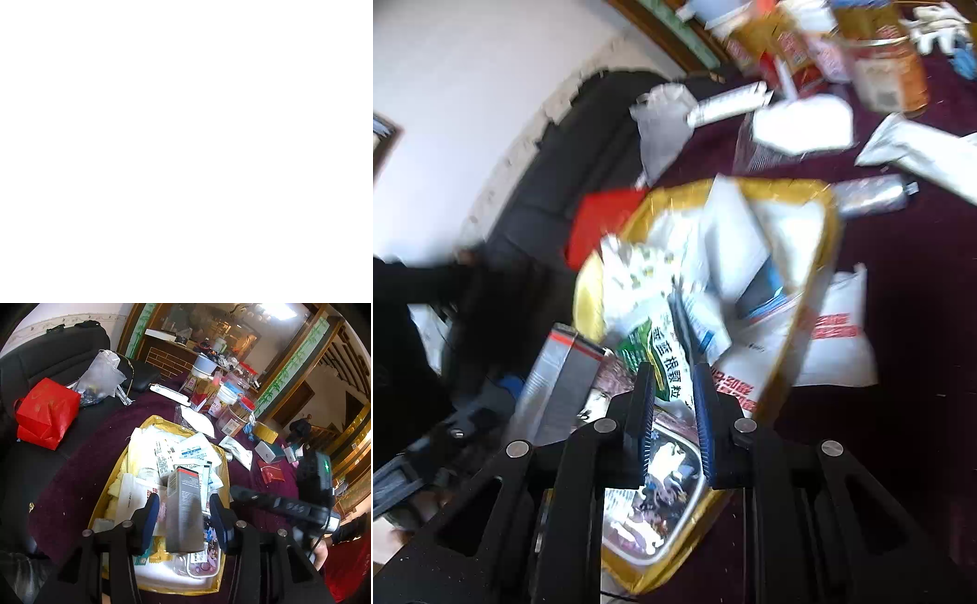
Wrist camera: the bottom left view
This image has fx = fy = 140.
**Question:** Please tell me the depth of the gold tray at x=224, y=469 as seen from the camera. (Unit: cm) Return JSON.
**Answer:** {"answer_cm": 28.4}

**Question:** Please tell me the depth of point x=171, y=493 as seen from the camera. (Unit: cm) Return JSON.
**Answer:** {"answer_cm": 15.6}

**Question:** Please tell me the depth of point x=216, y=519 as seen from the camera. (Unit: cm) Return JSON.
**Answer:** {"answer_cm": 9.6}

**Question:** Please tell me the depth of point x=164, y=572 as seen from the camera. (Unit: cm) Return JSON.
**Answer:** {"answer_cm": 14.7}

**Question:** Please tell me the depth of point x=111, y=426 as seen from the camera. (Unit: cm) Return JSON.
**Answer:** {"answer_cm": 25.6}

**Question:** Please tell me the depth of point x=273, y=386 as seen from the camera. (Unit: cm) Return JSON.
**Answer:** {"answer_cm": 107.6}

